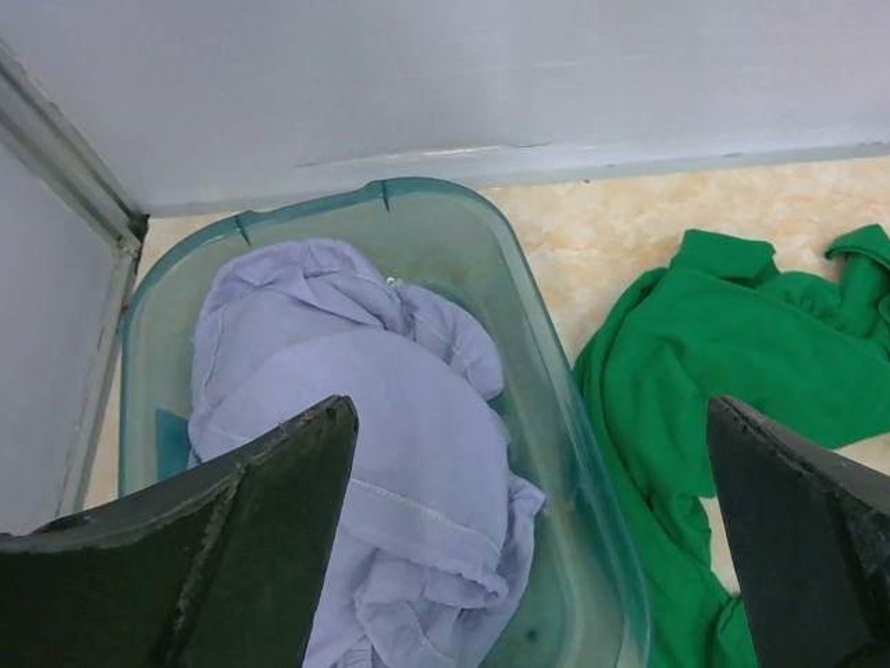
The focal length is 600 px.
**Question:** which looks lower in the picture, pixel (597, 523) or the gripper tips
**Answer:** Pixel (597, 523) is lower in the picture.

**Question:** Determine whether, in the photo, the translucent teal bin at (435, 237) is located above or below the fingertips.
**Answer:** In the photo, the translucent teal bin at (435, 237) is above the fingertips.

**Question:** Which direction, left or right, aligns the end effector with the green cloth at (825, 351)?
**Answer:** In this image, the green cloth sits on the gripper's right.

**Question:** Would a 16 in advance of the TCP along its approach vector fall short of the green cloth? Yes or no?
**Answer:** no

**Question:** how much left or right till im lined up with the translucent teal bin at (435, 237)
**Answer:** To line the gripper up with the translucent teal bin, it needs to move 2.7 in to the left.

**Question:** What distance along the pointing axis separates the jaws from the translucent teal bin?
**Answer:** The forward offset of the translucent teal bin from the gripper's fingertips along the gripper's pointing direction is 9.9 in.

